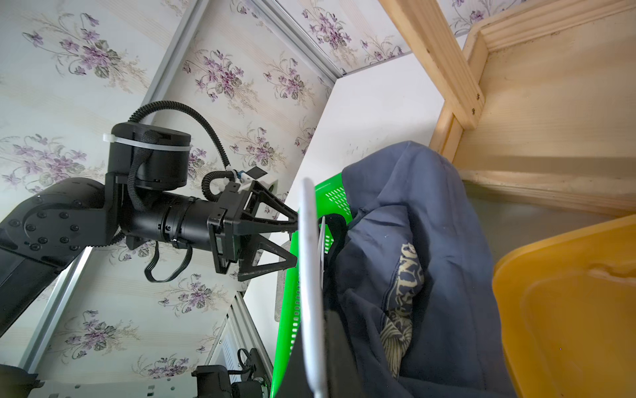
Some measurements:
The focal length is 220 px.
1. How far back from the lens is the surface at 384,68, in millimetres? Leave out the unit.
549
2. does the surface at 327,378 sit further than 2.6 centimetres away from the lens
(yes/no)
yes
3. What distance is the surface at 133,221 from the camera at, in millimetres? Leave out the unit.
246
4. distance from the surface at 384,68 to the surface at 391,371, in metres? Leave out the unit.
0.572
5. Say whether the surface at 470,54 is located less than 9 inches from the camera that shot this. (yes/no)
no
